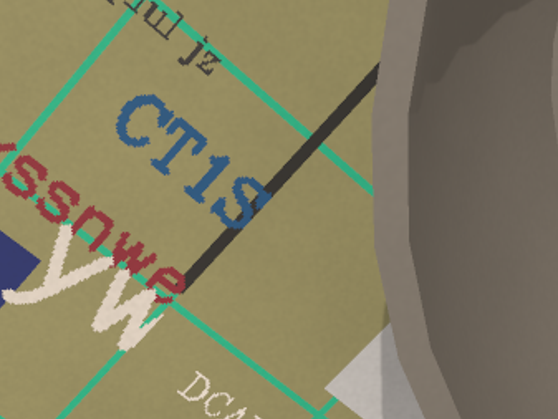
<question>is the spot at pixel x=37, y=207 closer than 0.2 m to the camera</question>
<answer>yes</answer>
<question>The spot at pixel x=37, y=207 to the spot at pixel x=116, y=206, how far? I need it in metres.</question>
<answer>0.010 m</answer>
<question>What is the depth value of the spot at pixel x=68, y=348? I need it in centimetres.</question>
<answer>About 12.2 cm from the camera.</answer>
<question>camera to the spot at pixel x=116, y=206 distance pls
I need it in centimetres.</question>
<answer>Maybe 11.7 cm.</answer>
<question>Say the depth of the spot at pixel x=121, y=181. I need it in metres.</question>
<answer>Maybe 0.117 m.</answer>
